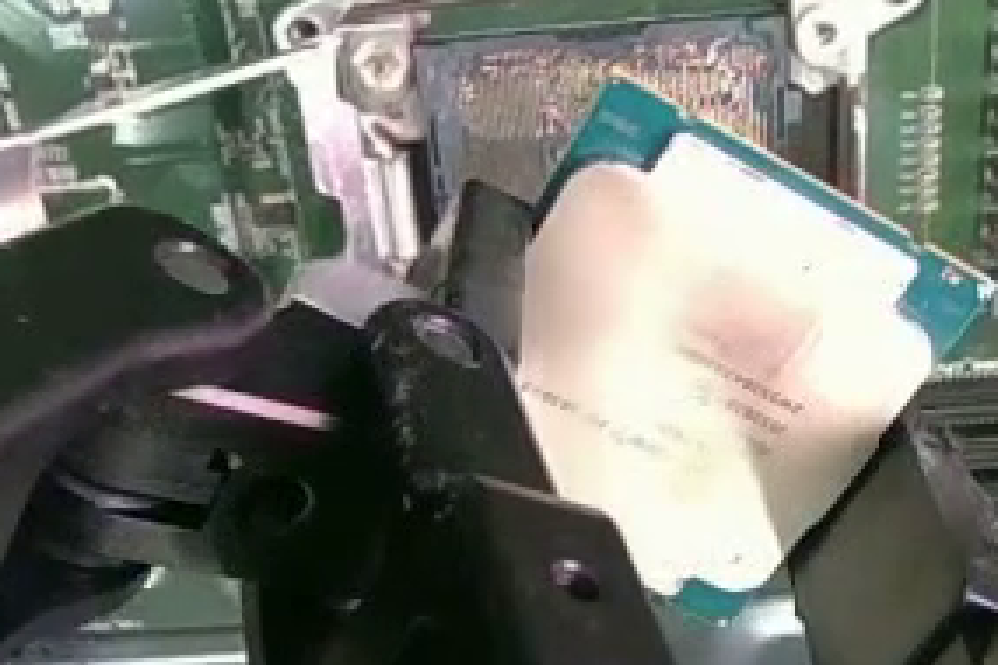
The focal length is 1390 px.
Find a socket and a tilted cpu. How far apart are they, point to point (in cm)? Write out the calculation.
Socket: pixel (541, 89), depth ≈ 22.4 cm
Tilted cpu: pixel (712, 383), depth ≈ 14.4 cm
Gap across the image ≈ 5.5 cm
Depth gap = 22.4 - 14.4 = 8.0 cm
Distance = sqrt(gap across the image^2 + depth gap^2) = sqrt(5.5^2 + 8.0^2) = 9.7 cm
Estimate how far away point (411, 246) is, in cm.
23.4
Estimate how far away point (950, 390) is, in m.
0.255
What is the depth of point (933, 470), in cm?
14.2
